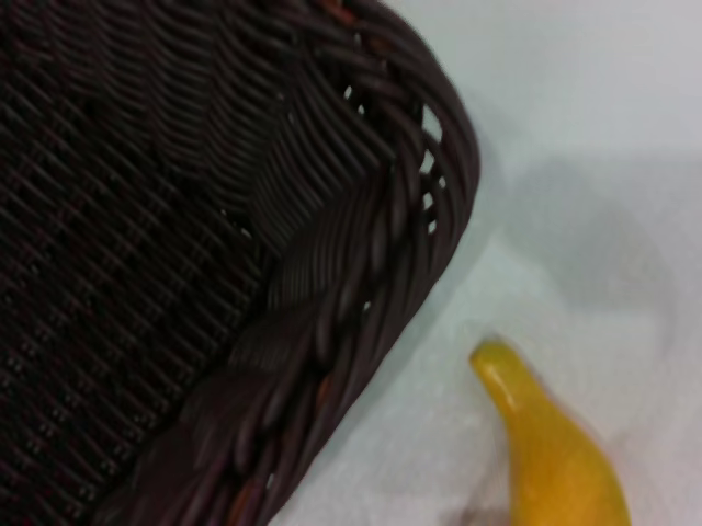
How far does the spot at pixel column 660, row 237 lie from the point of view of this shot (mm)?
Around 225 mm
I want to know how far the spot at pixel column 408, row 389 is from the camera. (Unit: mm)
Around 213 mm
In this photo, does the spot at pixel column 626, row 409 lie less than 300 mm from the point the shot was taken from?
Yes
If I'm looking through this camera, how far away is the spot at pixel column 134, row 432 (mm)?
Around 202 mm
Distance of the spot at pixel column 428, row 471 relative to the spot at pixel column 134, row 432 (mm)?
Around 91 mm
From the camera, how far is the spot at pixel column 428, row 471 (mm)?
Around 208 mm
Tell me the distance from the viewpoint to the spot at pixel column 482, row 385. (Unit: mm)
Around 214 mm
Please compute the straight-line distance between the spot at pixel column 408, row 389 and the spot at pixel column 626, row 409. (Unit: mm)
Around 70 mm
